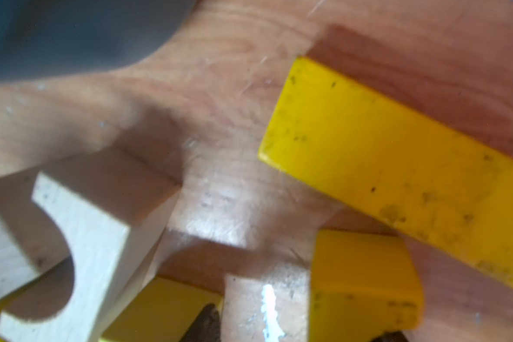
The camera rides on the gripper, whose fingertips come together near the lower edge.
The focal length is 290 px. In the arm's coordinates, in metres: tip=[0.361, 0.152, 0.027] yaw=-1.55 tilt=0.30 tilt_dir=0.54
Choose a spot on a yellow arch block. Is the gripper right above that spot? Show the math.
Yellow arch block: at (359, 280)
Spot straight below the gripper: (301, 290)
Gap right in the image: about 0.018 m
Gap up in the image: about 0.023 m
Image right, in the arm's axes = (cos(yaw), sin(yaw)) = (cos(-1.55), sin(-1.55)) = (0.021, -1.000)
Image up, in the arm's axes = (-sin(yaw), cos(yaw)) = (1.000, 0.021)
Move = gap right * image right + gap up * image up = 0.018 * (0.021, -1.000) + 0.023 * (1.000, 0.021) = (0.023, -0.018) m
New position = tip + move = (0.361, 0.152) + (0.023, -0.018) = (0.384, 0.134) m
Distance to move = sqrt(0.023^2 + (-0.018)^2) = 0.029 m
Lined up (within 0.02 m)? 0.029 >= 0.02, so no
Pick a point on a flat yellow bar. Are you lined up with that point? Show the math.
Flat yellow bar: at (427, 178)
Spot straight below the gripper: (301, 290)
Gap right in the image: about 0.036 m
Gap up in the image: about 0.047 m
Image right, in the arm's axes = (cos(yaw), sin(yaw)) = (cos(-1.55), sin(-1.55)) = (0.021, -1.000)
Image up, in the arm's axes = (-sin(yaw), cos(yaw)) = (1.000, 0.021)
Move = gap right * image right + gap up * image up = 0.036 * (0.021, -1.000) + 0.047 * (1.000, 0.021) = (0.048, -0.035) m
New position = tip + move = (0.361, 0.152) + (0.048, -0.035) = (0.409, 0.117) m
Distance to move = sqrt(0.048^2 + (-0.035)^2) = 0.059 m
Lined up (within 0.02 m)? 0.059 >= 0.02, so no
